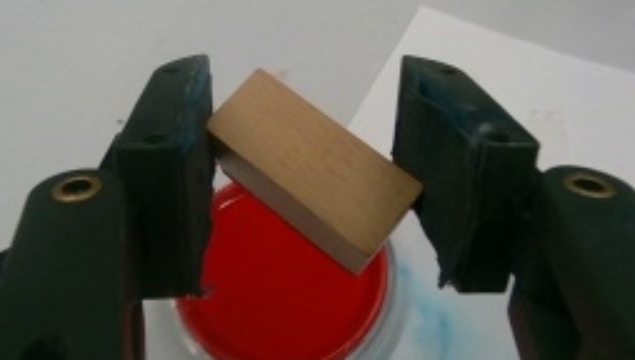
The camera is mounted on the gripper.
the point at [413, 136] range from camera (inches): 4
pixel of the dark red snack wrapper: Not in the image.
flat rectangular wooden block (x, y): [313, 166]
